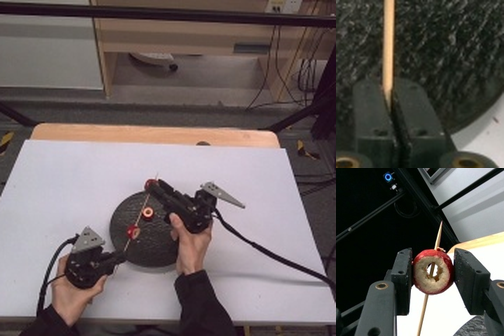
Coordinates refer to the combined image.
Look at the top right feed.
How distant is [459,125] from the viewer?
0.154 m

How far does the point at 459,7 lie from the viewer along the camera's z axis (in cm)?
21.5

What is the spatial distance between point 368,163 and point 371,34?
12.1 centimetres

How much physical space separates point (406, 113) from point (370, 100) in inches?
0.48

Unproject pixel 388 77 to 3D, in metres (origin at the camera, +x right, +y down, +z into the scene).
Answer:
(-0.009, -0.002, 0.098)

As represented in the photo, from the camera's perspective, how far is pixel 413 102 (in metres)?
0.091

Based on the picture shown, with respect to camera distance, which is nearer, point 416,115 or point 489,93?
point 416,115

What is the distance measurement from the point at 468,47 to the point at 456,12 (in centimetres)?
2.7

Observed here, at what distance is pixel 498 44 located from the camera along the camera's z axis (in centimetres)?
19.8

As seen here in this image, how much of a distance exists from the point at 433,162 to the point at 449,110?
83 millimetres

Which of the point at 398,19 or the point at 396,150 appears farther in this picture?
the point at 398,19

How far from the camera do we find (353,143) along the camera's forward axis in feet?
0.269

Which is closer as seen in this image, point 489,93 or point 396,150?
point 396,150

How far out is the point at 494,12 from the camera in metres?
0.214

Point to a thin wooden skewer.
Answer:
[390,27]

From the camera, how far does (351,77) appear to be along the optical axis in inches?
6.31

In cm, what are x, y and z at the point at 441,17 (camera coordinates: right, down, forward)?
(1.1, -3.7, 20.7)

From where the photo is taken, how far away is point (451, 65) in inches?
7.22
